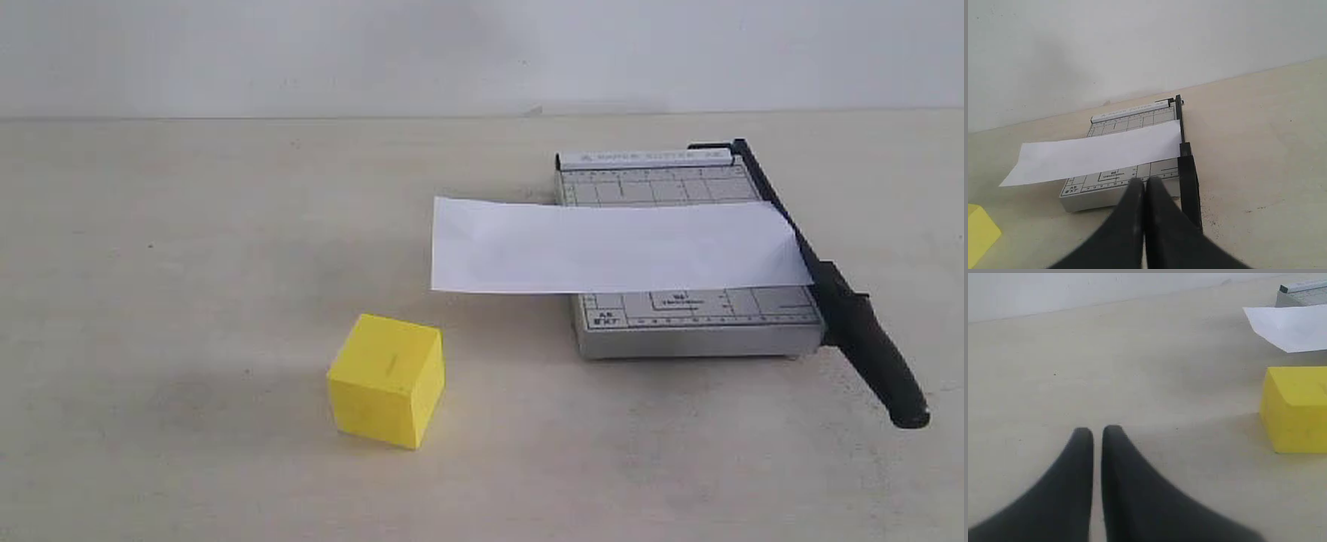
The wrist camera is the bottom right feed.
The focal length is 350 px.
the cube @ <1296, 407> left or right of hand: right
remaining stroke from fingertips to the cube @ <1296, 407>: 18.0 cm
